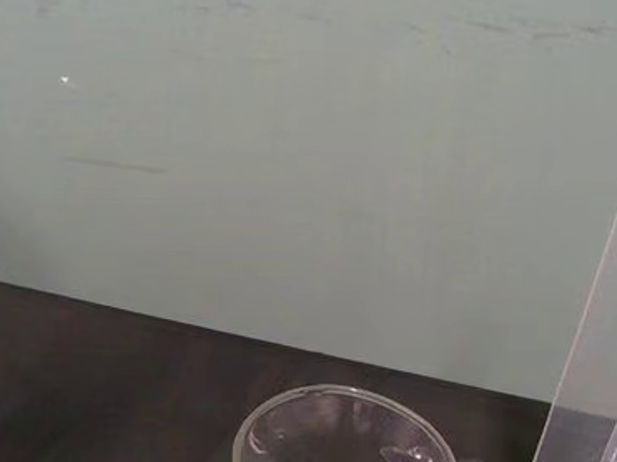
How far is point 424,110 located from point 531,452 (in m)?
0.321

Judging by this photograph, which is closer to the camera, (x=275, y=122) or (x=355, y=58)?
(x=355, y=58)

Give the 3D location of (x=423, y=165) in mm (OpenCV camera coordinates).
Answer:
(102, -58, 591)

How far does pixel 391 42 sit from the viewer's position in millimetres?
550

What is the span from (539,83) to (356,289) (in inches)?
10.51

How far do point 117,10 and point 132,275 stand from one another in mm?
294

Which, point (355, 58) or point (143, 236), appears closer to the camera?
point (355, 58)

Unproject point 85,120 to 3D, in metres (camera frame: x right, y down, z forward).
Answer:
(-0.229, -0.113, 0.671)

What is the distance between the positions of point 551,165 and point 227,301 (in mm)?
370

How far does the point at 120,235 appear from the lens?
72.9 cm

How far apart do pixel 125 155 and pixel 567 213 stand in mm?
432

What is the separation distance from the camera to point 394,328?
26.94 inches

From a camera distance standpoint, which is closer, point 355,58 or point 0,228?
point 355,58

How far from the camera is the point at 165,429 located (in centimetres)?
33.1

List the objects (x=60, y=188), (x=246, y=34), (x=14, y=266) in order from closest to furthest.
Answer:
(x=246, y=34) → (x=60, y=188) → (x=14, y=266)

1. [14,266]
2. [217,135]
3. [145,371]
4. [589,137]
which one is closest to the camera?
[145,371]

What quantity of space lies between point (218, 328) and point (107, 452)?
1.446 ft

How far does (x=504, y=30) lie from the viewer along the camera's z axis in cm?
52.1

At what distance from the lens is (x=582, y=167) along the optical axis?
0.552 metres

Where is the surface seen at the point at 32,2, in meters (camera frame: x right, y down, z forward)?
(-0.264, -0.219, 0.628)

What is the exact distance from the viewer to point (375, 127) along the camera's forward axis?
0.588 metres

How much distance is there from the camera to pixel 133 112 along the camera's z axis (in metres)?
0.652

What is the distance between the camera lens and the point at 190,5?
58.6 centimetres
